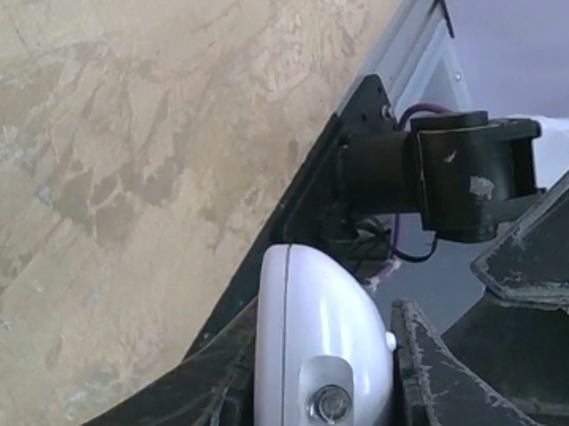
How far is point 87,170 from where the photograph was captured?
33.9cm

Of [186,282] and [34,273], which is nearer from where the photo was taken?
[34,273]

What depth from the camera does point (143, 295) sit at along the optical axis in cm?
36.4

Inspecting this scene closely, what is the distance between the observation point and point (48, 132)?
320 millimetres

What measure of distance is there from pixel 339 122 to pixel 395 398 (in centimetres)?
44.5

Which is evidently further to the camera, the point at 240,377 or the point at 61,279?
the point at 61,279

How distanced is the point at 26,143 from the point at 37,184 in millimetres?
19

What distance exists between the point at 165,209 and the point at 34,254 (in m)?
0.08

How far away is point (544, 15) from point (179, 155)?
0.48 m

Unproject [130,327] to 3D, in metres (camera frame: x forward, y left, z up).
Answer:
(0.357, 0.076, -0.057)

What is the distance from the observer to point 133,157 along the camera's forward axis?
0.36 metres

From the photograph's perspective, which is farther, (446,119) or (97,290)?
(446,119)

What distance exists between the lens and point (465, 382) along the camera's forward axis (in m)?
0.09

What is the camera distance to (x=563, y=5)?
0.67 meters

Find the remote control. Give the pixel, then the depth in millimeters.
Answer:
(324, 406), 90 millimeters

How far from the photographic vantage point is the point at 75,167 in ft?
1.09

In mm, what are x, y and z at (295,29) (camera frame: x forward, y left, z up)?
(487, -9, 131)

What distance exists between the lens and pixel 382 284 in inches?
23.08
